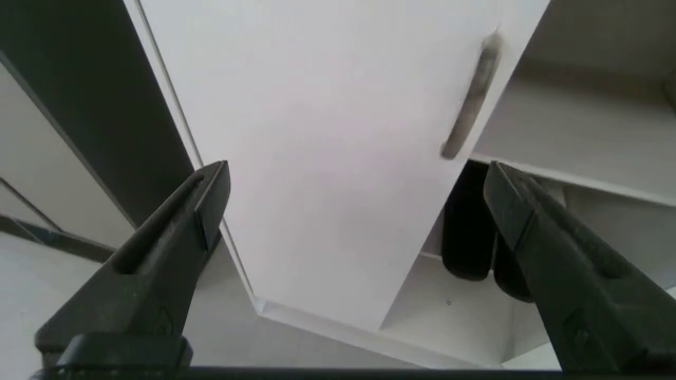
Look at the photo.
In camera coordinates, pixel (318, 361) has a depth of 77.9 cm.
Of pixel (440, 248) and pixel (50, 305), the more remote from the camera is pixel (50, 305).
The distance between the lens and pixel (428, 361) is 67.7 cm.
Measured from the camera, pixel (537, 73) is 49.6 cm away.
